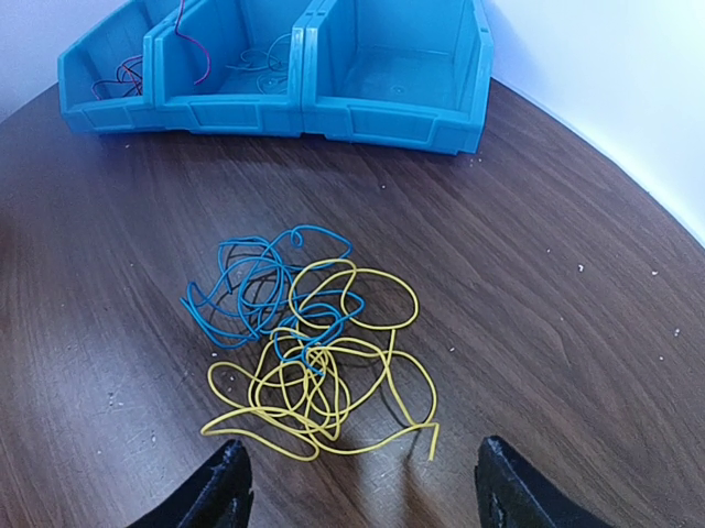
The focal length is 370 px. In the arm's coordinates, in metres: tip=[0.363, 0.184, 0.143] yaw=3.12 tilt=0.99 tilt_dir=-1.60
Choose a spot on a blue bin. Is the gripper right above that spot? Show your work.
Blue bin: pixel (398, 70)
Going straight down, the gripper lands at: (361, 470)
Offset right in the image ~ 0.051 m
Offset up in the image ~ 0.411 m
Image right, in the arm's axes = (cos(yaw), sin(yaw)) = (cos(3.12), sin(3.12)) = (-1.000, 0.022)
Image up, in the arm's axes = (-sin(yaw), cos(yaw)) = (-0.022, -1.000)
Move = offset right * image right + offset up * image up = 0.051 * (-1.000, 0.022) + 0.411 * (-0.022, -1.000) = (-0.060, -0.410) m
New position = tip + move = (0.363, 0.184) + (-0.060, -0.410) = (0.303, -0.226) m
Length of the move = sqrt((-0.060)**2 + (-0.410)**2) = 0.414 m
Lined up (within 0.02 m)? 0.414 >= 0.02, so no
